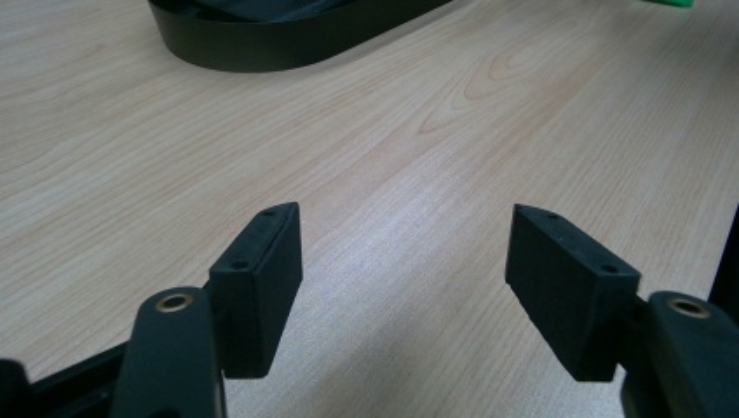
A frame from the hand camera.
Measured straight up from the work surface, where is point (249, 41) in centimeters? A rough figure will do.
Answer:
2
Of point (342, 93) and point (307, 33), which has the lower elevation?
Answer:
point (342, 93)
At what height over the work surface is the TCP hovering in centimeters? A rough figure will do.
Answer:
4
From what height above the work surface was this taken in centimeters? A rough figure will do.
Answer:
13
